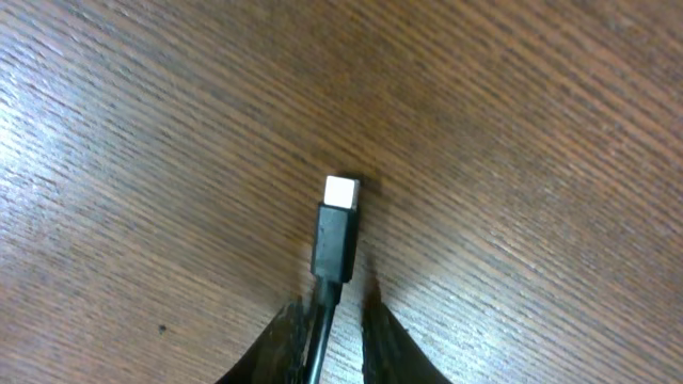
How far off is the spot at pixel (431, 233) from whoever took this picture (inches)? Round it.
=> 4 in.
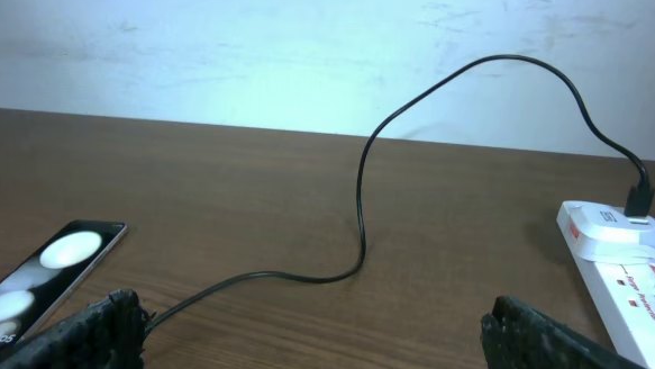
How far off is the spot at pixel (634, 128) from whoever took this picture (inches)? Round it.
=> 21 in.
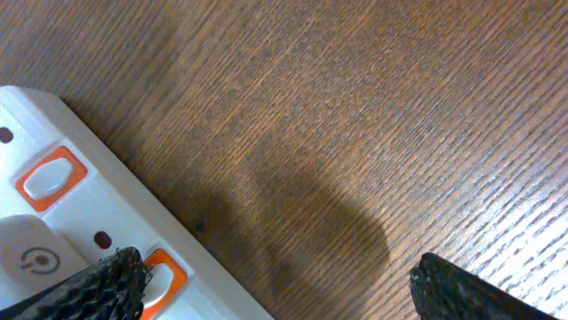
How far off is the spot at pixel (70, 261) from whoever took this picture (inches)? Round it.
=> 3 in.
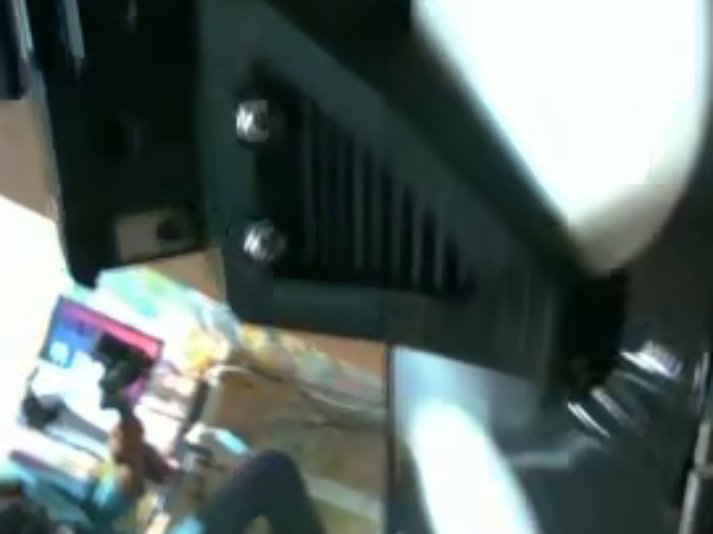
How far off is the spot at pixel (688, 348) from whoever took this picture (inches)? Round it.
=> 3 in.
